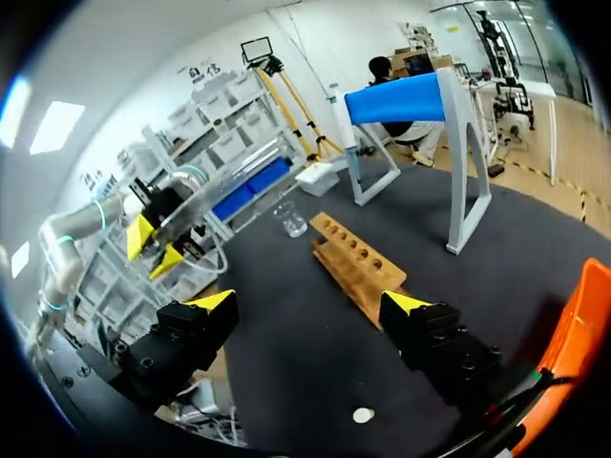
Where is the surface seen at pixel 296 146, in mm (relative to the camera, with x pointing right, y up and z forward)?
(-155, 918, 2309)

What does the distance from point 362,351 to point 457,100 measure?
1.198 ft

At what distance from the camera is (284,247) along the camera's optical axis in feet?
1.812

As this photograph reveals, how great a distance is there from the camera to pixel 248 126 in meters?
1.648

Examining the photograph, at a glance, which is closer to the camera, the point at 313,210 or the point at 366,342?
the point at 366,342

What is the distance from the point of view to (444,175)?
1.372ft

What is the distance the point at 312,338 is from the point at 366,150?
2761 millimetres

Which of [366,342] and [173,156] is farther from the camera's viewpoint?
[173,156]

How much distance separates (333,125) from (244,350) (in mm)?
2683

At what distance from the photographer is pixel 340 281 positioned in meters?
0.353

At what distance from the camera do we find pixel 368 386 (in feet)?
0.639

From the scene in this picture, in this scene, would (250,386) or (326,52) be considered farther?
(326,52)

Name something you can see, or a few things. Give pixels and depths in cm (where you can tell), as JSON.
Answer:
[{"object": "stopper", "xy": [363, 415]}, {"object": "orange tray", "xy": [573, 353]}, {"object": "rack", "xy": [358, 262], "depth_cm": 27.1}, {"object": "small beaker", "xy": [289, 220]}]

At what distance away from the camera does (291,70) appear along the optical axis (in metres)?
2.009

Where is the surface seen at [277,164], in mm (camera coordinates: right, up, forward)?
(-301, 547, 1832)

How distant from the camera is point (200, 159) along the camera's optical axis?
5.324 ft

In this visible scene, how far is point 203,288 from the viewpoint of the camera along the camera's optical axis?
6.958 ft

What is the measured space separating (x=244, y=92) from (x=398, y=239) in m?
1.880
